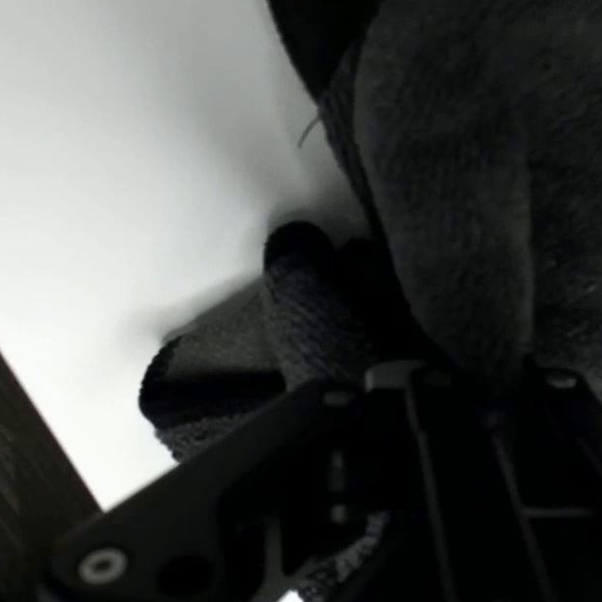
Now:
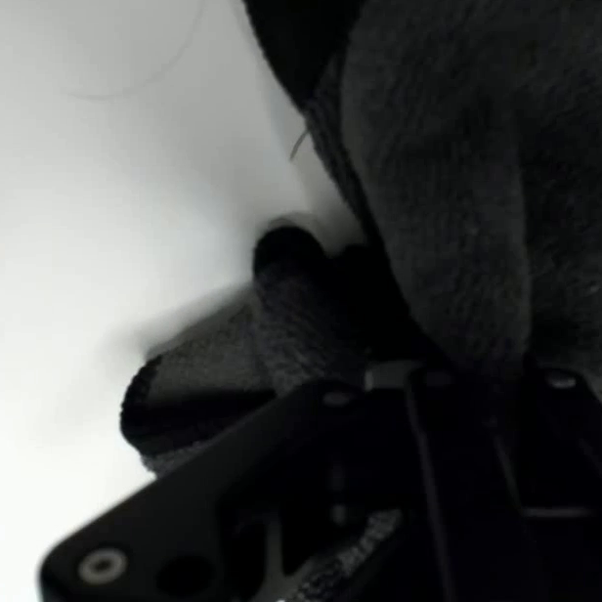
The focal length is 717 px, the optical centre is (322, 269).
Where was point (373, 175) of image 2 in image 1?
moved
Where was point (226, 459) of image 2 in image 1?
on the gripper
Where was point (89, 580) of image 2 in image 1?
on the gripper
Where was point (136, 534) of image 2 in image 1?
on the gripper
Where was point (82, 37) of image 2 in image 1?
out of view
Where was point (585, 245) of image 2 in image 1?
moved
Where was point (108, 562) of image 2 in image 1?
on the gripper
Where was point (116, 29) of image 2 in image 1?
out of view
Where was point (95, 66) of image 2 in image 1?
out of view
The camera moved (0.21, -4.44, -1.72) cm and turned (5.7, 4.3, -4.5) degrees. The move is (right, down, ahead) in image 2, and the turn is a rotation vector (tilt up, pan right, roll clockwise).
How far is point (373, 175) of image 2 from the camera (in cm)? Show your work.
Same point in image 1: it moved, so can't triangulate
Depth ≈ 14.0 cm
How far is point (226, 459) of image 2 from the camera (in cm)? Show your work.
Same point in image 1: it moves with the camera, so can't triangulate
Depth ≈ 10.4 cm
